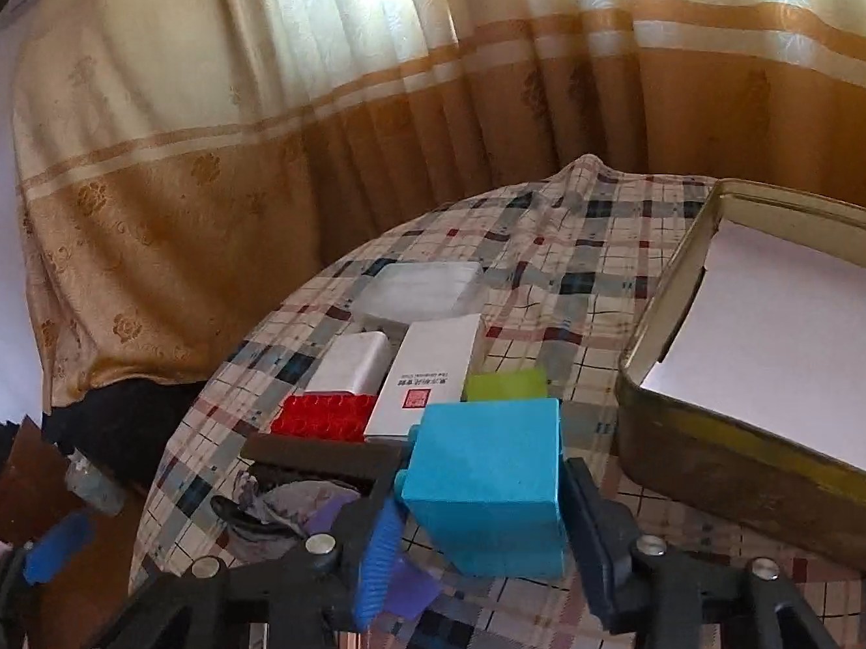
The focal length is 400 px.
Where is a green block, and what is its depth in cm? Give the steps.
Location: (504, 385)
Edge pixels: (464, 389), (547, 382)
Apparent size = sqrt((547 - 464)^2 + (389 - 382)^2) = 83 px
Physical size: about 3.3 cm
Distance from the camera = focal length * physical size / apparent size = 400 * 3.3 / 83 = 15.9 cm
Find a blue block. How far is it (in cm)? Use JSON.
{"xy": [488, 476], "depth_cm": 9.5}
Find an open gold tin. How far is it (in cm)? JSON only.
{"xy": [771, 489], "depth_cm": 9.6}
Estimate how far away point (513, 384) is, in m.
0.156
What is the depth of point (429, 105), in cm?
61.9
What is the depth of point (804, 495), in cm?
8.7
